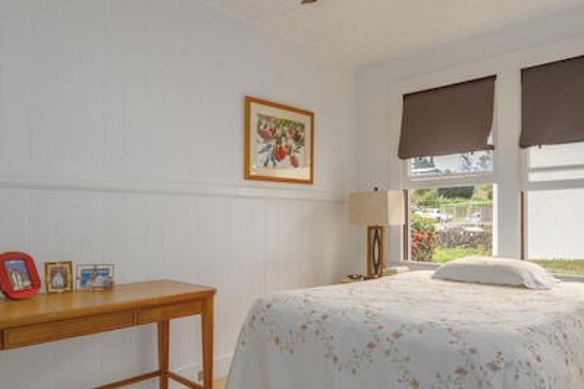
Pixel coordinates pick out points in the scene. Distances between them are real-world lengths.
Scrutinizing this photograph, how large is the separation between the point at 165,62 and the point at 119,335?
174 cm

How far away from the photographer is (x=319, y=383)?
191 centimetres

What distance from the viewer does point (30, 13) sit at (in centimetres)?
239

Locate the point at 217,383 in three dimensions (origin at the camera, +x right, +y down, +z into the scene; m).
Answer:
(-0.52, 1.34, 3.02)

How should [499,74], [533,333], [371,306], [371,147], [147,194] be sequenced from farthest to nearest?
[371,147], [499,74], [147,194], [371,306], [533,333]

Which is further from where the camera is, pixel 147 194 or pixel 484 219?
pixel 484 219

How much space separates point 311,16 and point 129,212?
191 cm

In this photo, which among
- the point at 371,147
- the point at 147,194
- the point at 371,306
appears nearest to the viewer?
the point at 371,306

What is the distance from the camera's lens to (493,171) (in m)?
3.41

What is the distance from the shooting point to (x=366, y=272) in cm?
416

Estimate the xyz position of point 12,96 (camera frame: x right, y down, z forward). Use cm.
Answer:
(-142, -50, 231)

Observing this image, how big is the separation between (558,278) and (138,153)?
297 cm

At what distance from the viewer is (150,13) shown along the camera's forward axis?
286 cm

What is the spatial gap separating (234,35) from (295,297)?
2046 millimetres

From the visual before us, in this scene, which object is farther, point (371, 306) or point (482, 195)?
point (482, 195)

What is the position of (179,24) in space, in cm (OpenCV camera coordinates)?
(-74, -112, 300)

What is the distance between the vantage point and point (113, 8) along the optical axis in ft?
8.88

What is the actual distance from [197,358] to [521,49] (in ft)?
10.7

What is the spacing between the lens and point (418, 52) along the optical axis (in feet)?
12.8

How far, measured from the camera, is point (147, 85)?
283cm

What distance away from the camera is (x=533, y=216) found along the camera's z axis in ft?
10.7

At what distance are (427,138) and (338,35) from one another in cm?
114

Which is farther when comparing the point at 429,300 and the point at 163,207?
the point at 163,207
